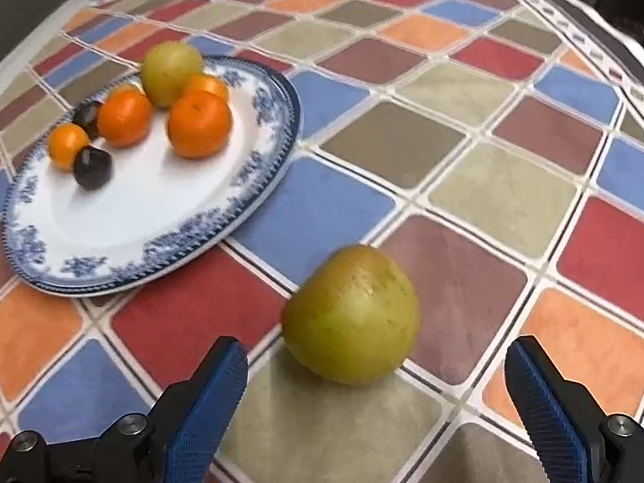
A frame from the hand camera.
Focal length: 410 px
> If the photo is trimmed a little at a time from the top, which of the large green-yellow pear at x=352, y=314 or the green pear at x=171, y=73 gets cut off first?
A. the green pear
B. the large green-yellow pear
A
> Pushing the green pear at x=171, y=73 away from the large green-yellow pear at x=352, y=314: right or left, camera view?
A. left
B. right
A
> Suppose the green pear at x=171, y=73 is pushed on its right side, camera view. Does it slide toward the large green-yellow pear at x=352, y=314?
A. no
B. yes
A
